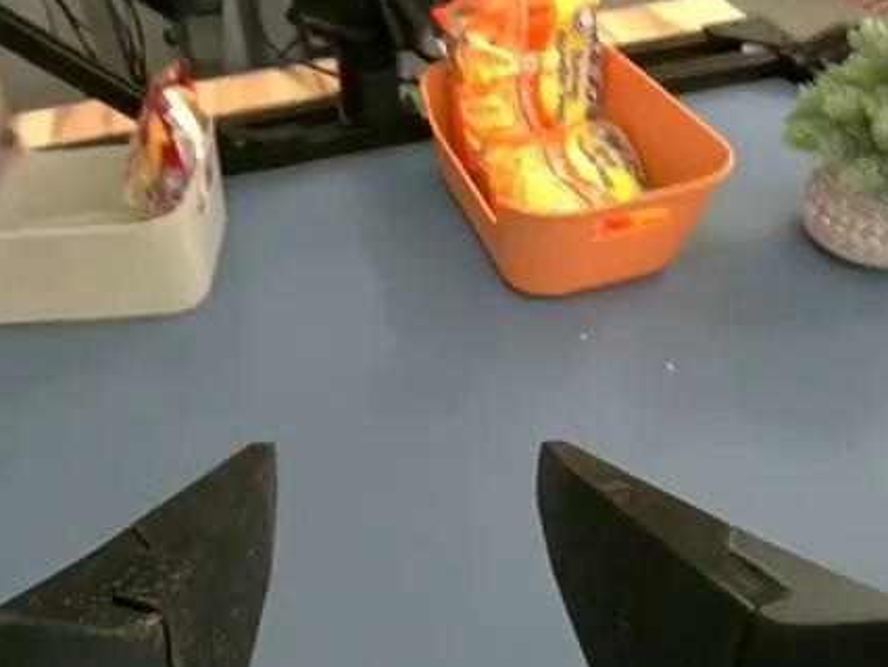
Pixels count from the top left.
The side offset from the fingertips to the packet near (169, 146) works out to 13 centimetres to the left.
From the lens, the packet near (169, 146) is about 41 centimetres away.
